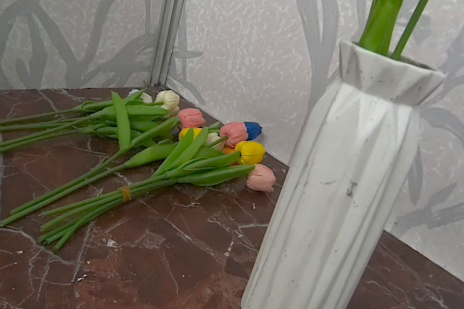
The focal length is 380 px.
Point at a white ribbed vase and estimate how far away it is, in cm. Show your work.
Location: (357, 140)
Edge pixels: (283, 185), (382, 229)
Apparent size = sqrt((382 - 283)^2 + (229 - 185)^2) = 108 px
True size ≈ 7.6 cm
Distance from the camera = focal length * true size / apparent size = 380 * 7.6 / 108 = 26.7 cm
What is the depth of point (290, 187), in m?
0.291
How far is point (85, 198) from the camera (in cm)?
43.3
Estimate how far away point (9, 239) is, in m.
0.349
